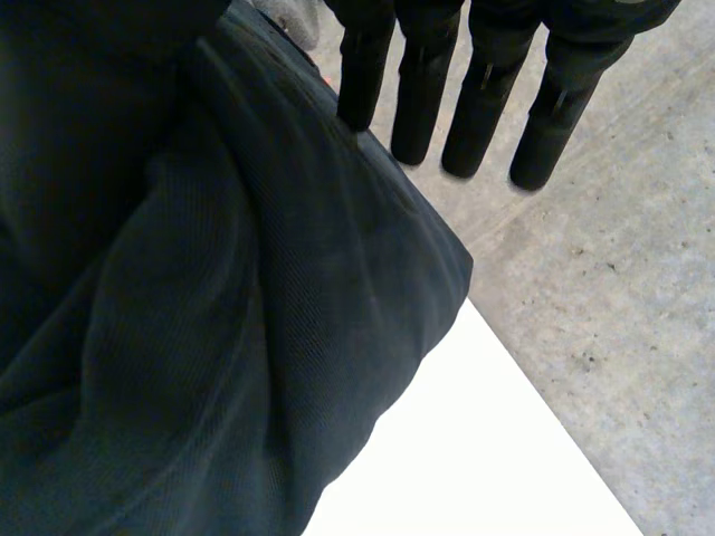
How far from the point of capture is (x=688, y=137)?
0.523m

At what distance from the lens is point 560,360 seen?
1.817 feet

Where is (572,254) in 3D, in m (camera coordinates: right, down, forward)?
(0.282, -0.013, 0.566)

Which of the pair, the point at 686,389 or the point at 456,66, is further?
the point at 456,66

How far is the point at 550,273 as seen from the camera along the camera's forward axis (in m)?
0.575

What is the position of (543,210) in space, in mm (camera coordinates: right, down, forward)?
(255, -73, 591)

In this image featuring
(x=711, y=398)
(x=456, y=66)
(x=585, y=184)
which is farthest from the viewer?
(x=456, y=66)

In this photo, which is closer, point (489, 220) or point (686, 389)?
point (686, 389)

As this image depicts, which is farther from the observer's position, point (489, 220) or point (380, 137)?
point (380, 137)

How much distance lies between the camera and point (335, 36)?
32.09 inches

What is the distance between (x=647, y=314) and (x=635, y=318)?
1.4cm

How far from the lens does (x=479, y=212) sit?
633mm

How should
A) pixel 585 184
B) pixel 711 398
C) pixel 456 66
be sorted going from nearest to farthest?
pixel 711 398 → pixel 585 184 → pixel 456 66

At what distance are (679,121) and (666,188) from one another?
0.084 m

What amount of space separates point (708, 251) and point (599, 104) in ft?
0.746

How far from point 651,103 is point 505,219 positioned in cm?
22.4

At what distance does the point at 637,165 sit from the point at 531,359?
0.277 m

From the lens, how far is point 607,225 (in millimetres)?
552

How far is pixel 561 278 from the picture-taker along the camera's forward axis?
0.567 metres

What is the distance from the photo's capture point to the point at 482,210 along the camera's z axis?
63.2 centimetres

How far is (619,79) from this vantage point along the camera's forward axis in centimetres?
56.9

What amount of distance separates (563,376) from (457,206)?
272 millimetres

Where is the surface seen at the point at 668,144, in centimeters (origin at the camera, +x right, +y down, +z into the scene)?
(38.4, -14.6, 53.2)
